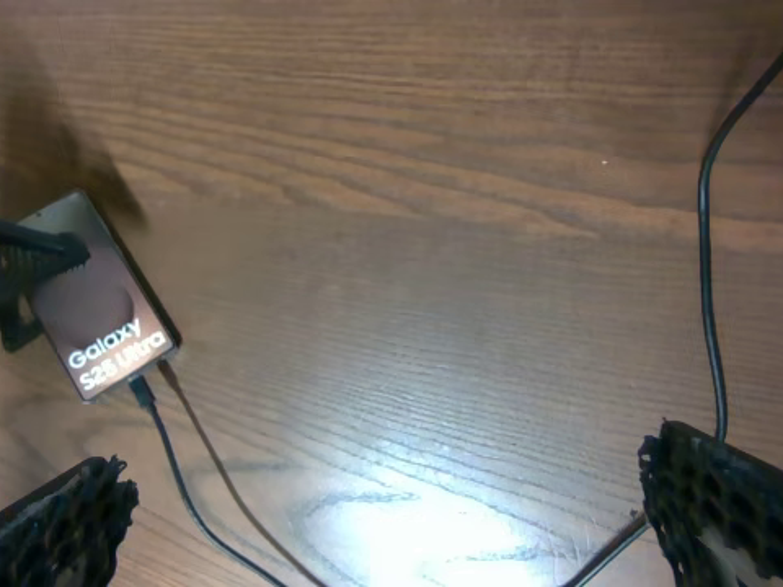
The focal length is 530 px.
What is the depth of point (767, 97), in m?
0.28
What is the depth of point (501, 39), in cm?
32.3
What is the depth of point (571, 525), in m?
0.31
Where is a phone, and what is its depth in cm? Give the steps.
Pixel: (97, 308)
Edge pixels: (39, 321), (134, 266)
Size in the image = sqrt((134 - 39)^2 + (321 - 266)^2) = 110 px
Actual size: about 8.2 cm
Depth = focal length * actual size / size in the image = 530 * 8.2 / 110 = 39.5 cm
